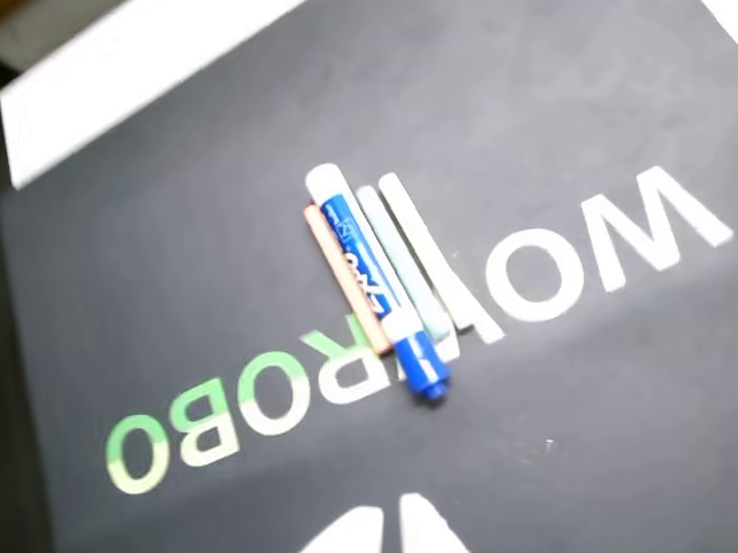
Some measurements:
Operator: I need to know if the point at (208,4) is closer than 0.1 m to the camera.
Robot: no
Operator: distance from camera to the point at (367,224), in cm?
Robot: It's roughly 22.0 cm from the lens.
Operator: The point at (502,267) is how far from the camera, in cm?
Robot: 20.8 cm, roughly.
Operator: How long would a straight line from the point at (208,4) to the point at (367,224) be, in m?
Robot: Around 0.182 m, point to point.
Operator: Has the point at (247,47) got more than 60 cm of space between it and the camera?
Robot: no
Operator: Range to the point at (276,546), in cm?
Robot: I'd estimate 21.1 cm.
